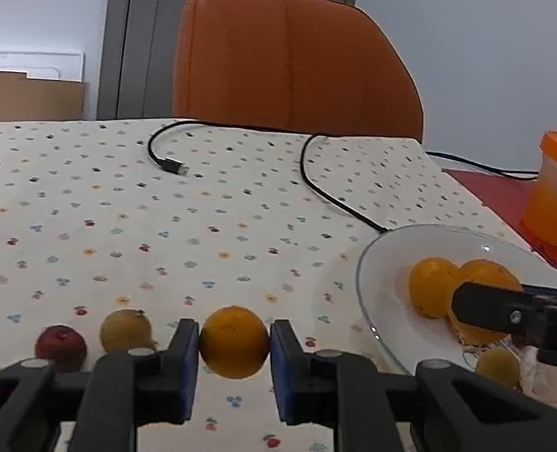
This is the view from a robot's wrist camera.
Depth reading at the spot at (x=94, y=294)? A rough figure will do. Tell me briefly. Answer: The camera is 267 mm from the spot at (x=94, y=294).
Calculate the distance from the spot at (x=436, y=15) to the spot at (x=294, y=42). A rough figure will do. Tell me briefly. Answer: ~823 mm
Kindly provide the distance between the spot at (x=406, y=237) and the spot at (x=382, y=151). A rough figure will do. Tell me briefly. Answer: It's about 276 mm.
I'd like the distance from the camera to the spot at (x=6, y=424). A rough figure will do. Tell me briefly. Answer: I'd say 66 mm.
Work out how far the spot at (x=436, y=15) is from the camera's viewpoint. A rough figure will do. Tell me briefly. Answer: I'd say 1309 mm.
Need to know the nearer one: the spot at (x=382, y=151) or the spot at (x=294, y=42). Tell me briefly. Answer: The spot at (x=382, y=151) is closer to the camera.
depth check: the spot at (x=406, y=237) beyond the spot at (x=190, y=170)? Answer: no
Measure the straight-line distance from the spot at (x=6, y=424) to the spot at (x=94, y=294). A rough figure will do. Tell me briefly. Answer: roughly 211 mm
